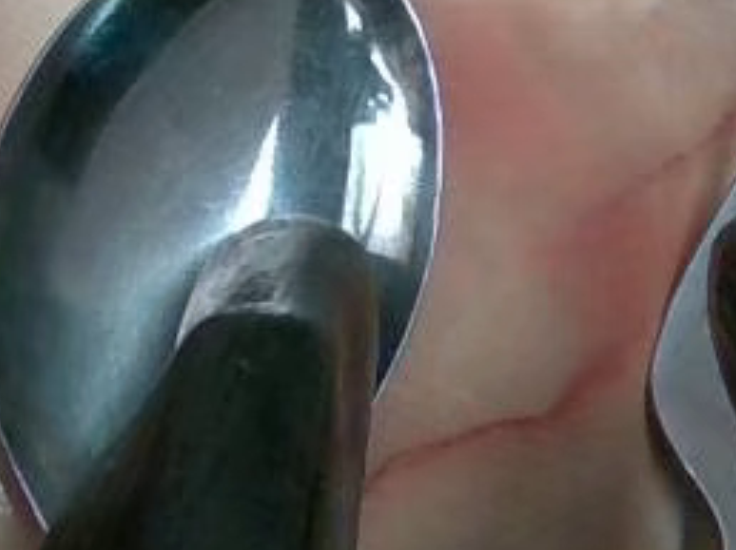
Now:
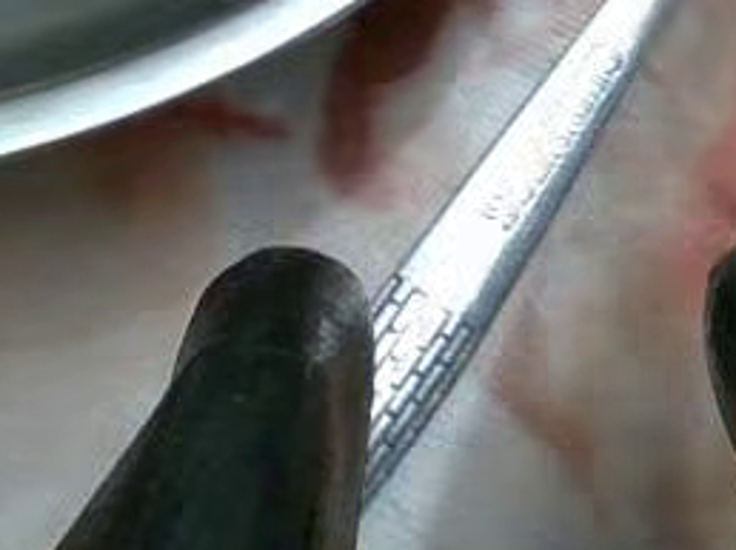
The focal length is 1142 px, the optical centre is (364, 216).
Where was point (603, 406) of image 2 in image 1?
out of view
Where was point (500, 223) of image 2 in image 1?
out of view
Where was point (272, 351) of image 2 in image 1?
on the gripper
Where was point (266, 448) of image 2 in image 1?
on the gripper
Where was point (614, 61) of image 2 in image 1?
out of view
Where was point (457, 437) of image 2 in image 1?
out of view
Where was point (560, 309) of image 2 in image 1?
out of view
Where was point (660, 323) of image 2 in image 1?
out of view
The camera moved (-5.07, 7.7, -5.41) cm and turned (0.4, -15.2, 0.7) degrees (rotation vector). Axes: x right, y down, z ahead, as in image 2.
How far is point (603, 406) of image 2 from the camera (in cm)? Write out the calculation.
Same point in image 1: out of view, so can't triangulate
Depth ≈ 12.3 cm
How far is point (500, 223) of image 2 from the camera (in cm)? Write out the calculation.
Same point in image 1: out of view, so can't triangulate
Depth ≈ 12.9 cm
